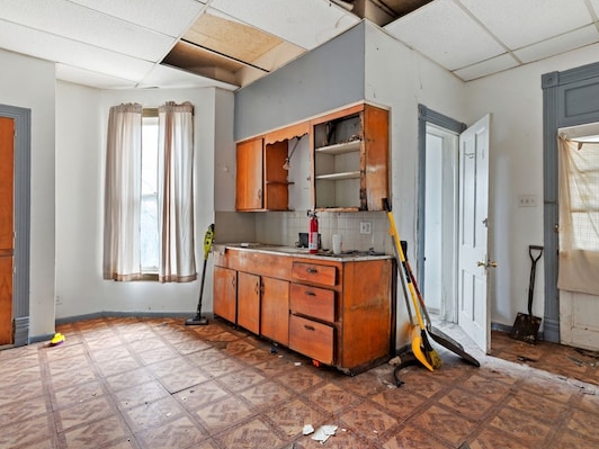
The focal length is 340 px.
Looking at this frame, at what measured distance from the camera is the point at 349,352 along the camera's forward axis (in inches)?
101

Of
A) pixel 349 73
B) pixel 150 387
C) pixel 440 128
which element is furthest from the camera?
pixel 440 128

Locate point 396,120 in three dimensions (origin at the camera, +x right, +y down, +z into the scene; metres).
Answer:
(0.86, -0.91, 3.04)

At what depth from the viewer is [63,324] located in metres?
3.94

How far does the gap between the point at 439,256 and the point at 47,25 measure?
4.34m

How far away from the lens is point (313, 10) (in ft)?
8.72

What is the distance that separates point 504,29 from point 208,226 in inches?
139

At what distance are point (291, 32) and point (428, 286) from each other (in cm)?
321

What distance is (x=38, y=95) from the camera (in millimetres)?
3391

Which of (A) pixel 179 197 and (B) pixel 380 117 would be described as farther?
(A) pixel 179 197

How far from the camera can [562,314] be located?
3232 millimetres

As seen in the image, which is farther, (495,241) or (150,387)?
(495,241)

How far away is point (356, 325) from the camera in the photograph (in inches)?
103

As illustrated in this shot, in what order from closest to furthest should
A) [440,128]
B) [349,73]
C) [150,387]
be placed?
[150,387], [349,73], [440,128]

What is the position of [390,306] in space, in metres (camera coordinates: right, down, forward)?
(0.77, 0.70, 2.89)

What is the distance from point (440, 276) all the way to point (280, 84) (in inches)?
110

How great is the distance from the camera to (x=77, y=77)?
3.84 metres

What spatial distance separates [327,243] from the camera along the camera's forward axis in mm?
3497

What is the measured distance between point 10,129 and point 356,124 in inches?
125

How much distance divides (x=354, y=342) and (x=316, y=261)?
2.22 ft

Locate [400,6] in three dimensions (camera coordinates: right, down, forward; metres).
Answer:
(0.85, -1.84, 2.91)

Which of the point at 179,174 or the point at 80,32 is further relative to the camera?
the point at 179,174

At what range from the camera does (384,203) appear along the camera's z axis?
2.90 metres
